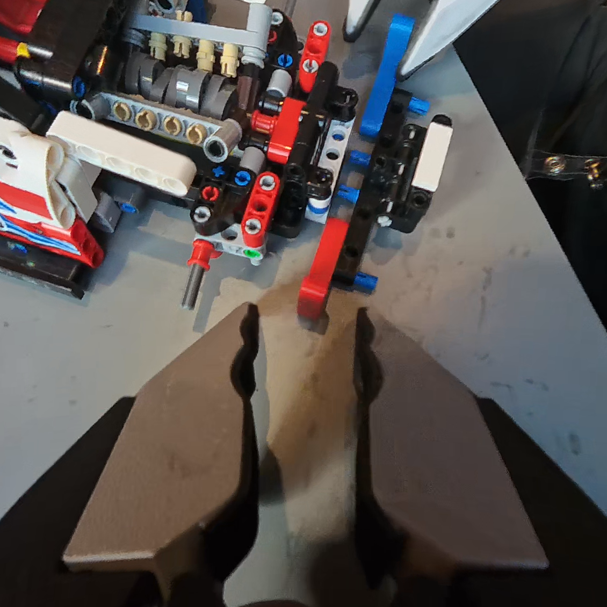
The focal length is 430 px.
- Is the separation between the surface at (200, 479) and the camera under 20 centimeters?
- Yes.
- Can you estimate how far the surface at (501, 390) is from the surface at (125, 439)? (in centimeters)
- 12.6 centimeters
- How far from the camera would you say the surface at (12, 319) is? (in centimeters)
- 15.1 centimeters.
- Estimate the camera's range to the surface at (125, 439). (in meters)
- Its depth is about 0.081 meters.
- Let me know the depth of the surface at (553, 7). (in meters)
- 0.331 meters or so.
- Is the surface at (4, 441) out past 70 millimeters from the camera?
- Yes.
